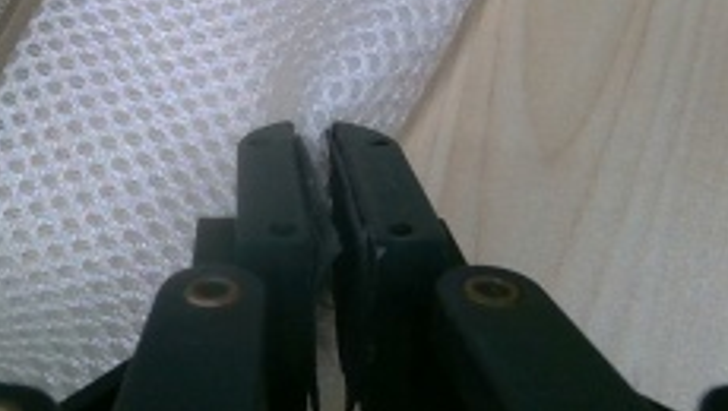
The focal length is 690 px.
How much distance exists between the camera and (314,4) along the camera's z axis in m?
0.107

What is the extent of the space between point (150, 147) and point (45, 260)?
0.021 meters

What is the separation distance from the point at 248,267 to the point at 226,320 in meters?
0.012

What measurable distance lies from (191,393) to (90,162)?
0.048 meters

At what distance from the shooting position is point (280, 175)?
0.086 metres

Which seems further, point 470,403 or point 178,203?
point 178,203

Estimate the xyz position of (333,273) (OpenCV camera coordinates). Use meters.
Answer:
(-0.004, 0.008, 0.088)

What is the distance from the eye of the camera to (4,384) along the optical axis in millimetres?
56

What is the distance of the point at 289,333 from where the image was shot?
0.076 meters

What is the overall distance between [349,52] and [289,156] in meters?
0.022

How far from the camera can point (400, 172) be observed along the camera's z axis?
8.7cm

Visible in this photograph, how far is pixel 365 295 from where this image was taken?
0.249 ft

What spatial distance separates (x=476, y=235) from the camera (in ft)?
0.375

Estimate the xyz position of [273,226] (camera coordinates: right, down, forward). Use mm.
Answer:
(-10, 2, 77)

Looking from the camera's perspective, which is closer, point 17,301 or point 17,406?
point 17,406

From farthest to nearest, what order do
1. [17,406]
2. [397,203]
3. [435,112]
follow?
[435,112], [397,203], [17,406]

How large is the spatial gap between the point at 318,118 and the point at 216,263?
32mm

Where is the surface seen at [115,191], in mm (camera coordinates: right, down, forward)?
(-34, -2, 92)

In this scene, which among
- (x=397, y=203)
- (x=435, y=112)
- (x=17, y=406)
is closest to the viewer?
(x=17, y=406)

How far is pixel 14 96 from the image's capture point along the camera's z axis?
9.2 cm

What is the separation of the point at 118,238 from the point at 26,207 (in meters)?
0.014

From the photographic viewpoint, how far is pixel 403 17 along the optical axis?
10.5 cm

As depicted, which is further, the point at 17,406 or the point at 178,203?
the point at 178,203
